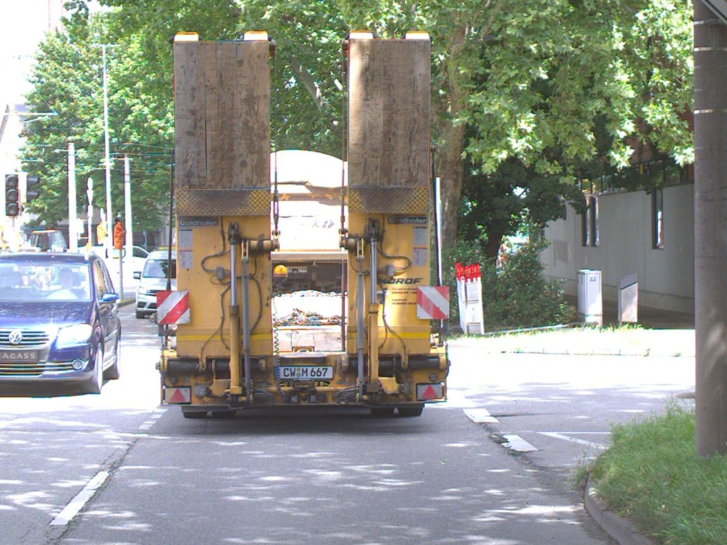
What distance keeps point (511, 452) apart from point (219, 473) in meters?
2.79

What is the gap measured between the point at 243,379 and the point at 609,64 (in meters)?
19.6

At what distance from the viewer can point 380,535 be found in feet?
37.3

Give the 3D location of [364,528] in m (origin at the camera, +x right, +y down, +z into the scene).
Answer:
(0.01, 1.48, 11.73)

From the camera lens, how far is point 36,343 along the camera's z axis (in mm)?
22977

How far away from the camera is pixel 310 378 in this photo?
17487 millimetres

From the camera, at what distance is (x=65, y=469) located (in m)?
15.0

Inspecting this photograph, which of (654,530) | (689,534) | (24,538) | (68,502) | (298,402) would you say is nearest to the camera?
(689,534)

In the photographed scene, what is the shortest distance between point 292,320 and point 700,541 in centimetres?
1175

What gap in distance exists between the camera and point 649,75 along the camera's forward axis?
1337 inches

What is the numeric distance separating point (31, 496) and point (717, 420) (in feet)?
15.2

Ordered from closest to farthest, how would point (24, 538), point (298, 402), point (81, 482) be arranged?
1. point (24, 538)
2. point (81, 482)
3. point (298, 402)

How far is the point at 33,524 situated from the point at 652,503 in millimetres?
3612

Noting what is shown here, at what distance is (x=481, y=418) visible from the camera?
19.8 meters

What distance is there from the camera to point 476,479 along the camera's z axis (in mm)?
14334

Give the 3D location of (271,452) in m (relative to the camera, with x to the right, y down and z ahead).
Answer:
(-0.74, 1.44, 16.23)

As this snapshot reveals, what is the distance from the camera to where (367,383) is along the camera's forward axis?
689 inches

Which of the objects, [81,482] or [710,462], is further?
[81,482]

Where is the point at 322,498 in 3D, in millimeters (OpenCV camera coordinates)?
(-270, 1465, 13224)

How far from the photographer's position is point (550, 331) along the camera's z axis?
115 ft

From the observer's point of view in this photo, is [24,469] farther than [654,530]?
Yes

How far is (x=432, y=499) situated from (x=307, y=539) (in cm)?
193
